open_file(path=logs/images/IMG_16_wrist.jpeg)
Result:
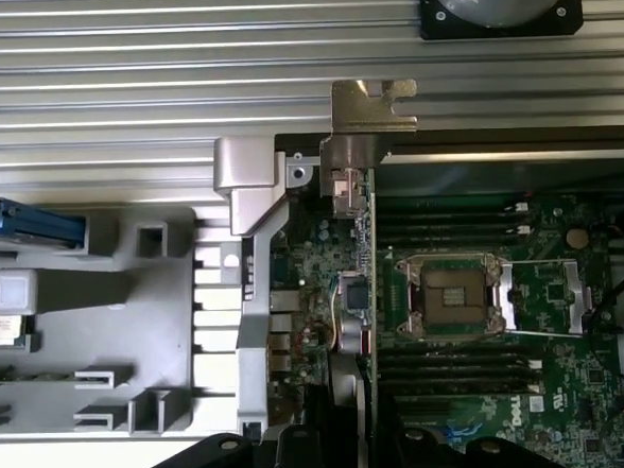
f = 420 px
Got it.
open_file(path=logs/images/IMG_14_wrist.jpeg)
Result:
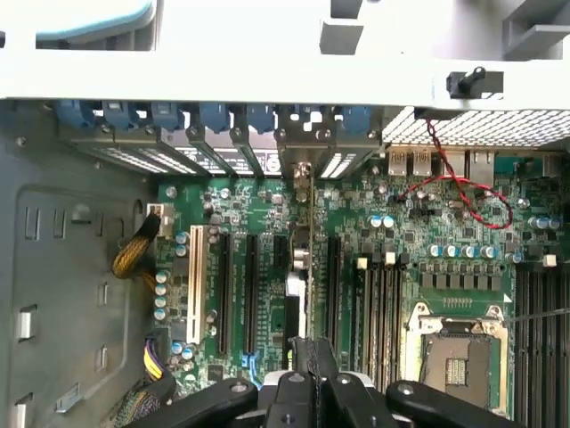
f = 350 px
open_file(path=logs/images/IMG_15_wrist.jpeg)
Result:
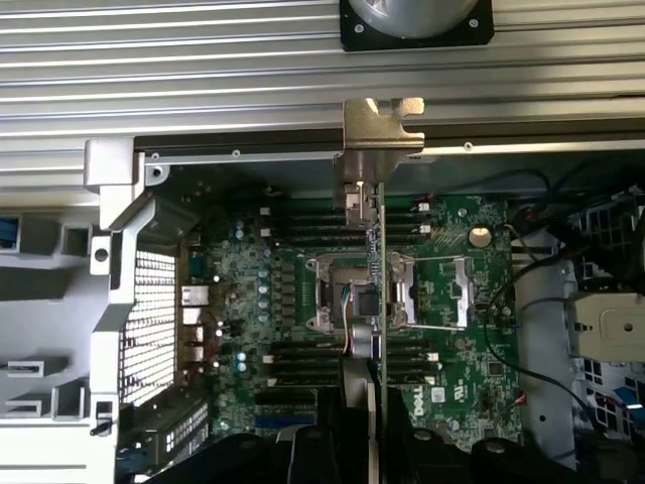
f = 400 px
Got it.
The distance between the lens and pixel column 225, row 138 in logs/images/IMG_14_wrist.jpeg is 170 mm.
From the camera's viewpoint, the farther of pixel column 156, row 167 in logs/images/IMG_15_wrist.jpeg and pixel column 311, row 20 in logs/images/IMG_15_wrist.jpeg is pixel column 311, row 20 in logs/images/IMG_15_wrist.jpeg.
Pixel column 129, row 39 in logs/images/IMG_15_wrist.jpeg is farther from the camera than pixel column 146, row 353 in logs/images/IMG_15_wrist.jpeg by 149 mm.
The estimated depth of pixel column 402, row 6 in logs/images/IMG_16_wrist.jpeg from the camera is 429 mm.
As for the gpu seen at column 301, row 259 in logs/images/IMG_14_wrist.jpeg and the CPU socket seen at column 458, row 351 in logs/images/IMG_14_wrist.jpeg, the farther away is the CPU socket.
